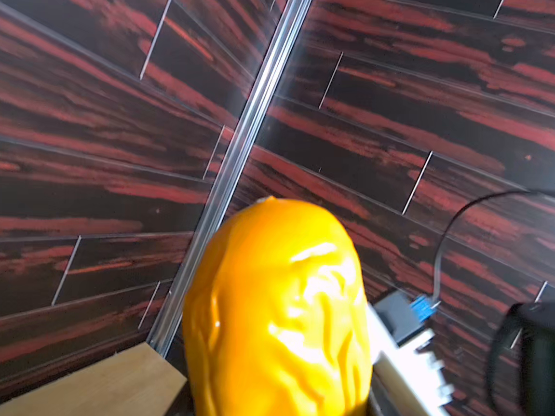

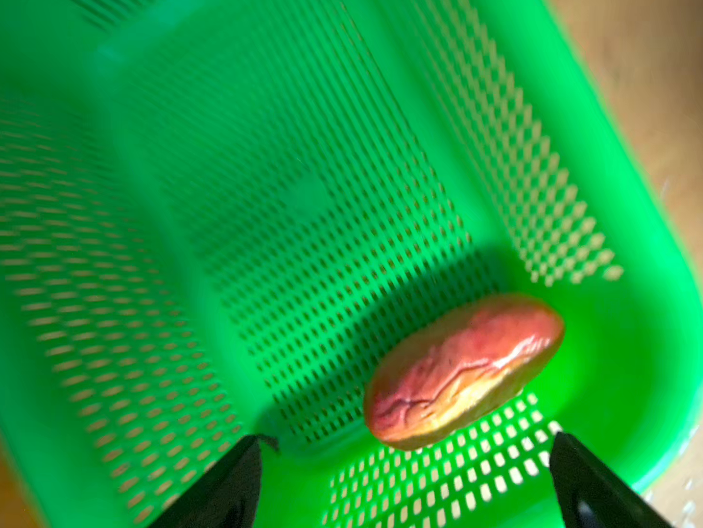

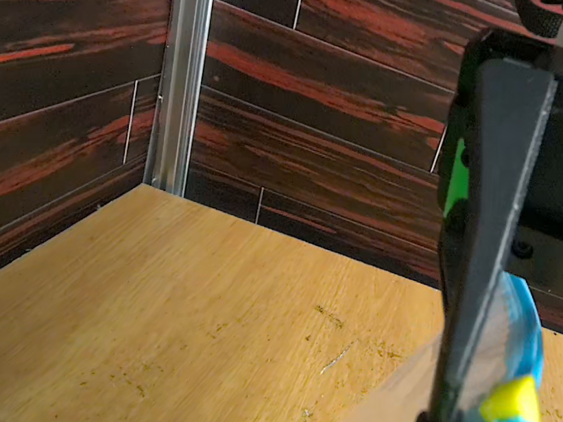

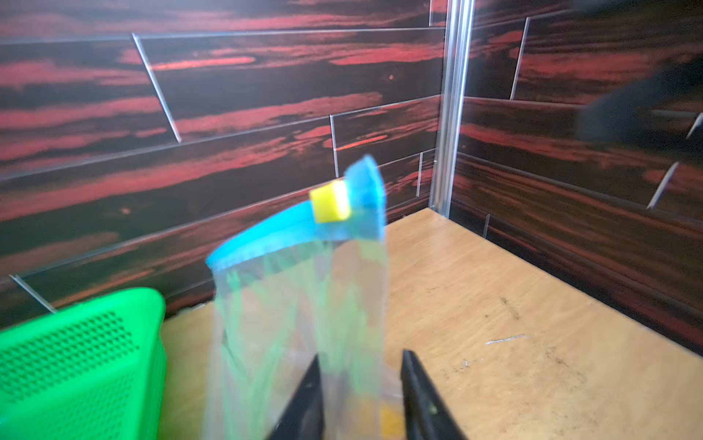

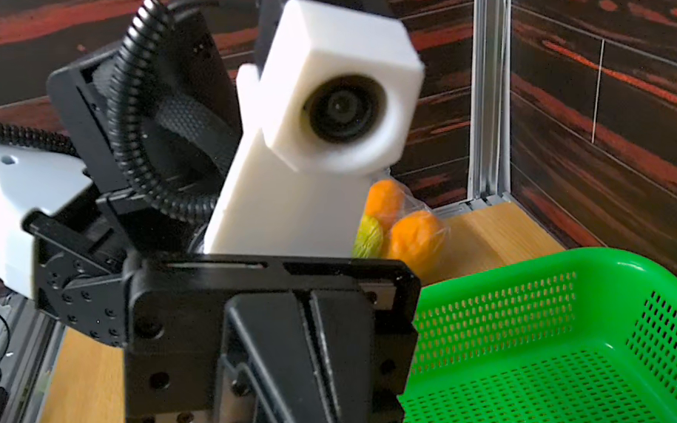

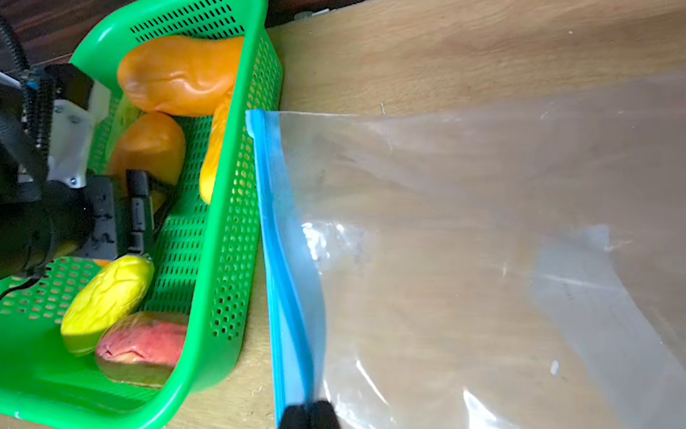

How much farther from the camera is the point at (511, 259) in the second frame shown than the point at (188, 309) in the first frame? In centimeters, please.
10.8 centimetres
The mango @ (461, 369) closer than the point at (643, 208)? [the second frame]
nope
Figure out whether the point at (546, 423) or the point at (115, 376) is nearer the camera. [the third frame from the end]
the point at (546, 423)
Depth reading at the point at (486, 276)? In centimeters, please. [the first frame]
51.7 centimetres
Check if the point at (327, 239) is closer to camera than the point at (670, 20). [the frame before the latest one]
yep
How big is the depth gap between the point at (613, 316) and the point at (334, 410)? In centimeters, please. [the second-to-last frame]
39.6 centimetres
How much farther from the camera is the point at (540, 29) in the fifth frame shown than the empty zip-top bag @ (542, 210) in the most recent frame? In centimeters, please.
36.4 centimetres
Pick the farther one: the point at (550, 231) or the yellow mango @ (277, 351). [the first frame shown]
the point at (550, 231)
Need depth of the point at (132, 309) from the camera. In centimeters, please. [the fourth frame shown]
32.0 centimetres
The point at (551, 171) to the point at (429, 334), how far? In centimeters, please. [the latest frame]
13.3 centimetres
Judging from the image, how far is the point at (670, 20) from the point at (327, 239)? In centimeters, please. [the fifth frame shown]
44.6 centimetres
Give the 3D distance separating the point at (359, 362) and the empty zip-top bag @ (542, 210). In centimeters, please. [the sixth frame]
15.7 centimetres
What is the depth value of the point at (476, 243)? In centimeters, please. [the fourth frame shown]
51.4 centimetres
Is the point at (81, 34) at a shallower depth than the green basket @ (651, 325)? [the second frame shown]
nope
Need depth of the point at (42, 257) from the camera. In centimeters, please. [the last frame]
28.5 centimetres
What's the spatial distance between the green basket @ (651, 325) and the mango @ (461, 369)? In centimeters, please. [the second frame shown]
8.3 centimetres
